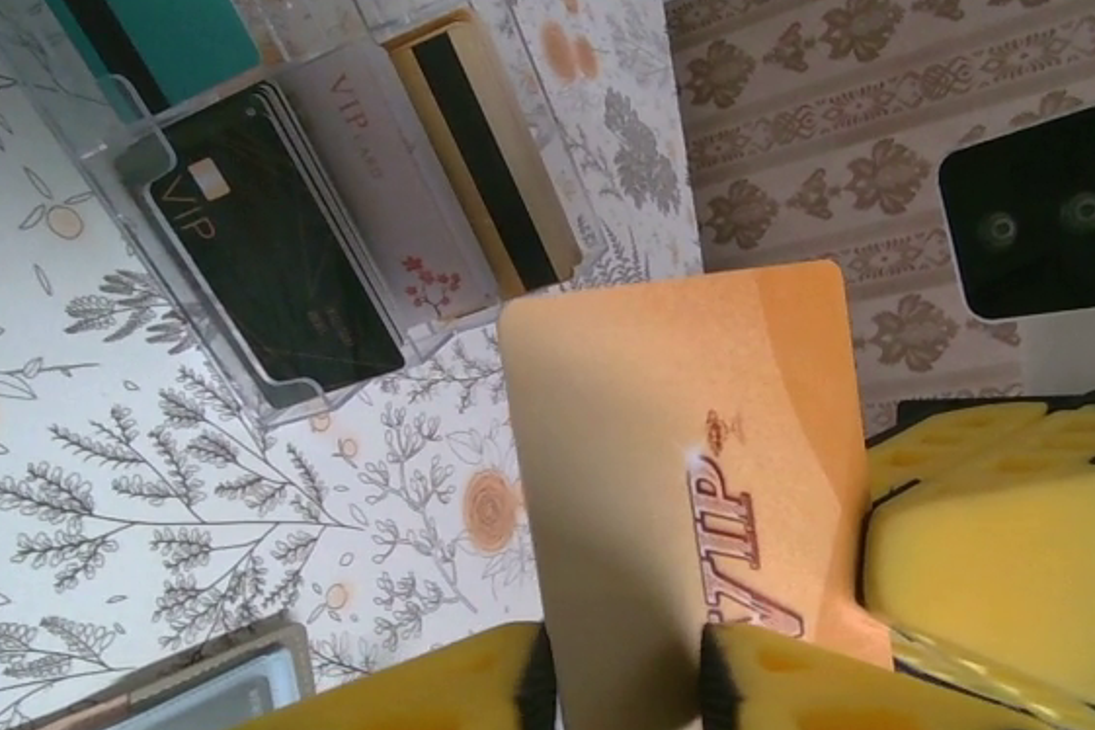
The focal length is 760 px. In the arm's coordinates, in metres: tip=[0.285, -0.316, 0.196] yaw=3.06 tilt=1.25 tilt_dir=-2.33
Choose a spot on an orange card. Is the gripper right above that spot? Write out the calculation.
Orange card: pixel (666, 418)
Spot straight below the gripper: (628, 656)
Error right in the picture ≈ -0.010 m, after correcting for the viewing angle (in raw pixels, the point is right of the landing spot)
Error up in the picture ≈ 0.025 m
Picture right, in the arm's axes = (cos(yaw), sin(yaw)) = (cos(3.06), sin(3.06)) = (-0.997, 0.082)
Picture up, in the arm's axes = (-sin(yaw), cos(yaw)) = (-0.082, -0.997)
Move = error right × picture right + error up × picture up = -0.010 × (-0.997, 0.082) + 0.025 × (-0.082, -0.997) = (0.008, -0.026) m
Goal = tip + move = (0.285, -0.316) + (0.008, -0.026) = (0.293, -0.342) m
Length of the move = √(0.008² + (-0.026)²) = 0.027 m
Lined up (within 0.02 m)? 0.027 ≥ 0.02, so no
